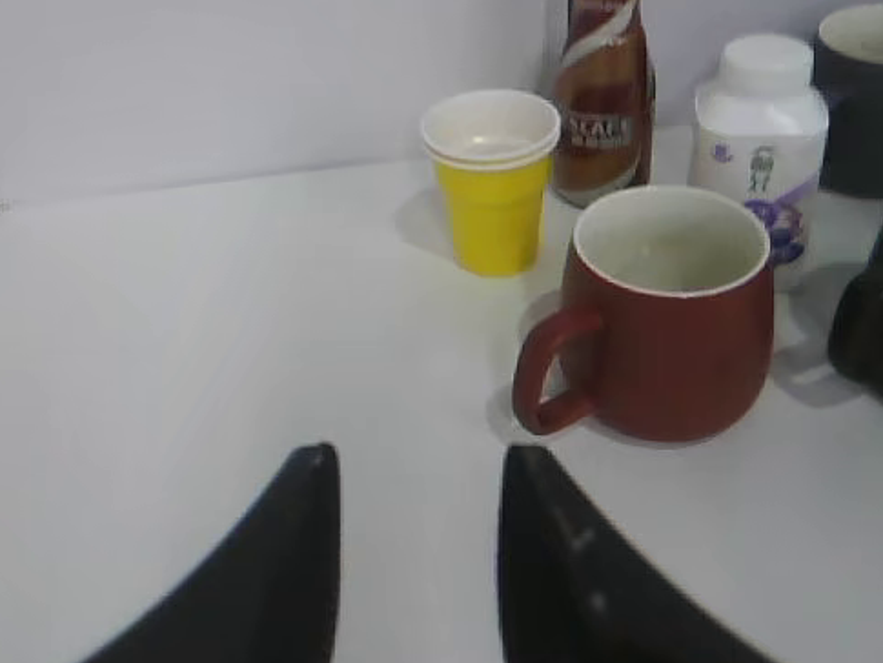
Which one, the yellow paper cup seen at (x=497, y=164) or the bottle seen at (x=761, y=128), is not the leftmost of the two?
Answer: the bottle
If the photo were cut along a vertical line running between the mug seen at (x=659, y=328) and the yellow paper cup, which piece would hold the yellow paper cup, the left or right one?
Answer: left
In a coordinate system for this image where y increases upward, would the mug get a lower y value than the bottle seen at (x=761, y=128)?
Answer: yes
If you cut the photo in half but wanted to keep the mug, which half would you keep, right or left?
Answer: right
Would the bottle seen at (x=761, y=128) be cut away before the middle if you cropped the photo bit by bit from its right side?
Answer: yes
